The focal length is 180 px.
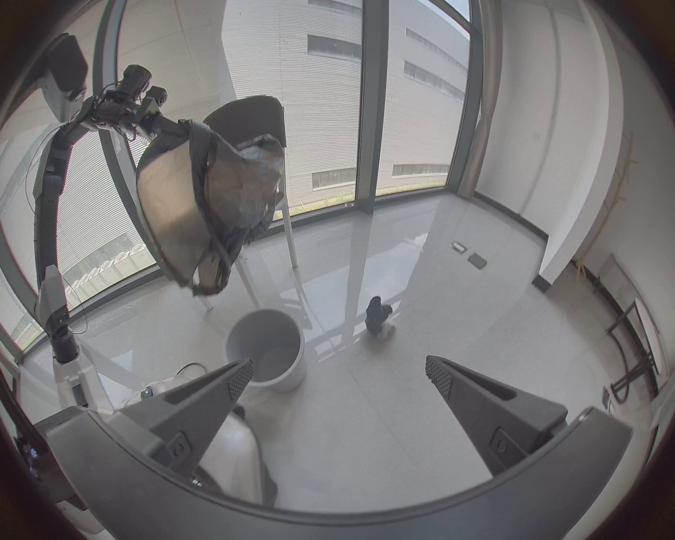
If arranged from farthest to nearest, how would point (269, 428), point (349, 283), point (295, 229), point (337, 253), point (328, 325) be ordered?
point (295, 229)
point (337, 253)
point (349, 283)
point (328, 325)
point (269, 428)

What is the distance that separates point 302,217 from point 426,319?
3.408ft

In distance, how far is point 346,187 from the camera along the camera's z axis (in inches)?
55.21

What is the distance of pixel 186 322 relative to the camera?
0.71 m

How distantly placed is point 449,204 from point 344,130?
1.40 m

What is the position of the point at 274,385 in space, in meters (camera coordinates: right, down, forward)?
(-0.153, 0.277, 0.382)

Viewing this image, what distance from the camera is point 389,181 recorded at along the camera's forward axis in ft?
5.19

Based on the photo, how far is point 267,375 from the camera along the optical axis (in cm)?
57.6

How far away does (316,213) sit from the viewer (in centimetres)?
133.1

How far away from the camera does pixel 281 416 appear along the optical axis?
48.9 centimetres

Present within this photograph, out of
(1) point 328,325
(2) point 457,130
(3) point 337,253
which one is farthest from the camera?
(2) point 457,130

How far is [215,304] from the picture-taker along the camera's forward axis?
798mm

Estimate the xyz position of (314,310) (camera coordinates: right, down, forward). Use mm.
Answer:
(-104, 178, 802)

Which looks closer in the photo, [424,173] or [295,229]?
[295,229]

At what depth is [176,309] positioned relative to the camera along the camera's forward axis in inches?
29.61

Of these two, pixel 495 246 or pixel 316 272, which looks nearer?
pixel 316 272

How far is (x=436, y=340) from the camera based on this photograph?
68.6cm

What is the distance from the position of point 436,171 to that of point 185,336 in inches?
104.78

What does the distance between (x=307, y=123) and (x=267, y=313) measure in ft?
3.73

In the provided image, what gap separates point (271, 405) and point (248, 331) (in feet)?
0.91

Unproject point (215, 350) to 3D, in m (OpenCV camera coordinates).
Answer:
(-0.507, 0.333, 0.631)

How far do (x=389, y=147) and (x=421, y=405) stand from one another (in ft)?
5.71

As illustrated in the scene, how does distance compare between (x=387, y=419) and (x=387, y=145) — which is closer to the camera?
(x=387, y=419)
